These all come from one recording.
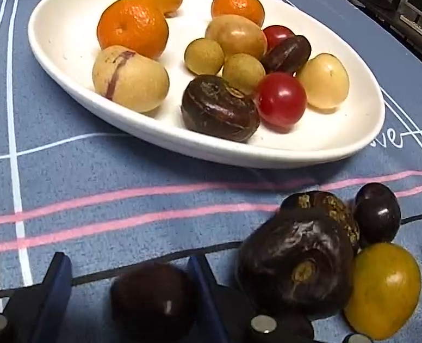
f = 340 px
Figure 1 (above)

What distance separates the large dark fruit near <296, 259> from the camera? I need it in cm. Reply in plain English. Maybe 11.5 centimetres.
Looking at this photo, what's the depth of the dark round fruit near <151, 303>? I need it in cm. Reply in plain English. The camera is 9.8 centimetres from the dark round fruit near <151, 303>.
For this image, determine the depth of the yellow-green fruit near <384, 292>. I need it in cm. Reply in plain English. I'd estimate 11.6 centimetres.
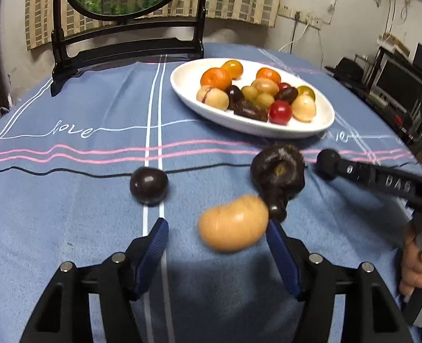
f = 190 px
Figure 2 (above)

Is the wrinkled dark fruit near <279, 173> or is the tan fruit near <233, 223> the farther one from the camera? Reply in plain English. Farther: the wrinkled dark fruit
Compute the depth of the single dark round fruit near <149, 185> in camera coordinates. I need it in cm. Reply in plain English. About 13.3 centimetres from the camera.
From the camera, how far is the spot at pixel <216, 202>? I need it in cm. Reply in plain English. Looks like 15.5 centimetres.
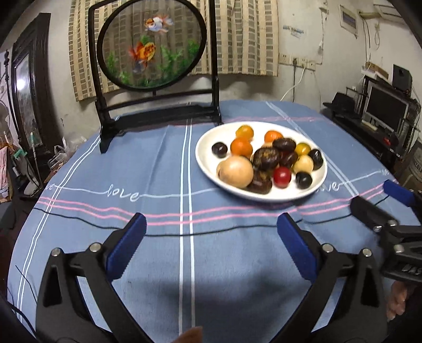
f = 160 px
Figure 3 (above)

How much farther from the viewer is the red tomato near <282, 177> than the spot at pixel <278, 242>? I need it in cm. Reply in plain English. Close to 5.7 centimetres.
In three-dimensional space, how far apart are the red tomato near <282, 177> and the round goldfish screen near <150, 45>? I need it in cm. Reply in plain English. Somewhere around 43.4 centimetres.
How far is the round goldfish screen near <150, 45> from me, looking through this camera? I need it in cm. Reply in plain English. Roughly 31.2 centimetres.
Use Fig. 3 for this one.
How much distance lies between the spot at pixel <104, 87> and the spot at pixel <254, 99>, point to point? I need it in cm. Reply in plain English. About 106.7 centimetres, straight-line.
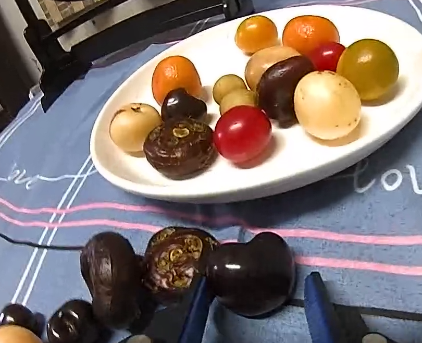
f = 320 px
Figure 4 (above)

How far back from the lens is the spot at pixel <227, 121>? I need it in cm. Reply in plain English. 17.5 centimetres, roughly.
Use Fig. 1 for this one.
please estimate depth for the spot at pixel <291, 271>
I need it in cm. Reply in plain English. Depth: 11.5 centimetres.
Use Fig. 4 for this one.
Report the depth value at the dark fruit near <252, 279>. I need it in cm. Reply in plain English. Depth: 11.1 centimetres.
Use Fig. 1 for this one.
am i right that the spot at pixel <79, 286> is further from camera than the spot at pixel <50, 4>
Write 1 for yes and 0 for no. 0
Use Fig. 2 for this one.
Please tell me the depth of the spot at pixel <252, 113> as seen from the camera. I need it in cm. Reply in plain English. Roughly 20.2 centimetres from the viewpoint.
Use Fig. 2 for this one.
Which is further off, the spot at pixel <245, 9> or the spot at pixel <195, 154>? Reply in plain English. the spot at pixel <245, 9>
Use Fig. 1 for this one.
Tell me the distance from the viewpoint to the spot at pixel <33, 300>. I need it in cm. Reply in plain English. Around 8.1 centimetres.
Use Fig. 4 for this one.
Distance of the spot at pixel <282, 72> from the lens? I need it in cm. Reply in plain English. It's 17.4 centimetres away.
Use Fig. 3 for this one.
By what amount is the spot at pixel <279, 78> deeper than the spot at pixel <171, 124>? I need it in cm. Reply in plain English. Around 49.4 centimetres, I think.
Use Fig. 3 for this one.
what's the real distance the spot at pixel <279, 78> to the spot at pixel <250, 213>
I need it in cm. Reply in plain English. approx 111.5 centimetres
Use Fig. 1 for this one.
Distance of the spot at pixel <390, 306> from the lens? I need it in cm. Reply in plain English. It's 11.4 centimetres away.
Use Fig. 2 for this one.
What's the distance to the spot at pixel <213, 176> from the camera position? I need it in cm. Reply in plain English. That's 17.2 centimetres.
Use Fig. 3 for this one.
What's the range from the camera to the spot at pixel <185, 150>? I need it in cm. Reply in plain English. The camera is 35.5 centimetres from the spot at pixel <185, 150>.
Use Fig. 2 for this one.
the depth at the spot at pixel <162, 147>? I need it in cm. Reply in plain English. 19.1 centimetres from the camera.
